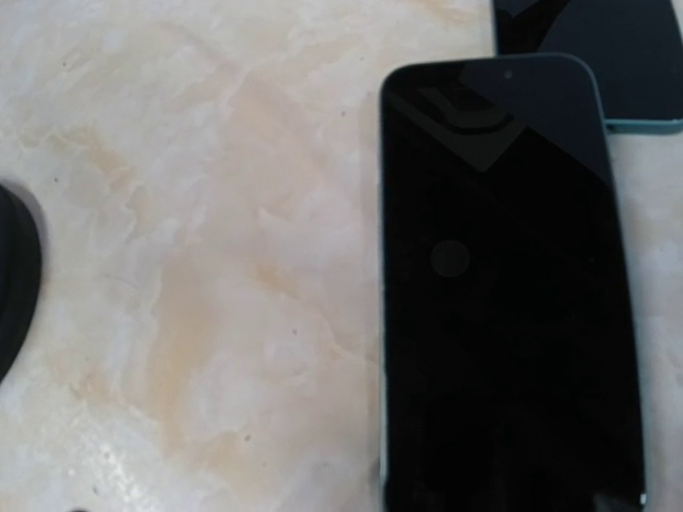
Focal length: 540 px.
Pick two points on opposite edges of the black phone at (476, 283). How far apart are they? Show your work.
Actual size ≈ 6.8 cm
Edge pixels: (384, 284), (627, 282)
Size in pixels = √((627 − 384)² + (284 − 282)²) = 243 px
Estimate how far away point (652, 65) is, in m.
0.169
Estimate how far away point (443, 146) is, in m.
0.164
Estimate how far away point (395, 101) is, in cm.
17.2
